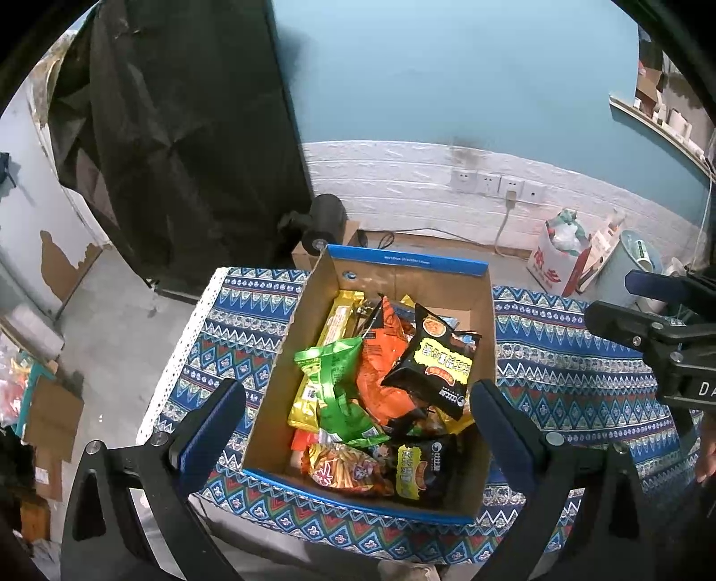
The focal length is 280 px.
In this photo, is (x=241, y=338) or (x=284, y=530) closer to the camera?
(x=284, y=530)

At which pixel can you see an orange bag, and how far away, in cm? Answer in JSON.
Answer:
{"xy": [381, 371], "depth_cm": 26.3}

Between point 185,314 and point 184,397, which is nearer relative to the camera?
point 184,397

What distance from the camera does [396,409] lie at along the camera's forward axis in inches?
9.75

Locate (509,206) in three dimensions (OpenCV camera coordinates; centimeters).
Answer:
(48.6, -30.1, 74.5)

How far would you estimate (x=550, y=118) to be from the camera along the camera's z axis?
0.47 metres

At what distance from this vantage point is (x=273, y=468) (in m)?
0.24

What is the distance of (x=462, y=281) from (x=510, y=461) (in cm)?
28.5

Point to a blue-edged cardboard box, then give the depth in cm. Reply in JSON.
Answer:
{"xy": [405, 265], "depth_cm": 33.0}

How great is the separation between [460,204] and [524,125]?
1.095 ft

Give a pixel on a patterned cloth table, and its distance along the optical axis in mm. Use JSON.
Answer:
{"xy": [577, 371], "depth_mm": 291}

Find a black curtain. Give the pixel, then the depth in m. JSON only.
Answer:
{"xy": [179, 134], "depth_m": 0.365}

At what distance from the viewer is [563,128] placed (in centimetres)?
47.8

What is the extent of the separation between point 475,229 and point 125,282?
169.8cm

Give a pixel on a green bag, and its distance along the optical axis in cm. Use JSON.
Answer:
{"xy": [334, 380], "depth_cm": 24.4}

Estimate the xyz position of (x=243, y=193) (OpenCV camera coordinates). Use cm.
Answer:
(-25.7, -24.2, 55.3)

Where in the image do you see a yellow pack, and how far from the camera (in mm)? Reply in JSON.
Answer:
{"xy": [334, 331], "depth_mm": 333}

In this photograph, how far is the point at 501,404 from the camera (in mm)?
81

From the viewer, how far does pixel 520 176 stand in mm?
651

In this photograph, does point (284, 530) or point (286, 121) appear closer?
point (284, 530)

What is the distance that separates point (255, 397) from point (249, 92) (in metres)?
0.59

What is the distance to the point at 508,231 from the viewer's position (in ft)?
2.68

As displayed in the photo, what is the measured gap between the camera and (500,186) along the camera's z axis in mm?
698
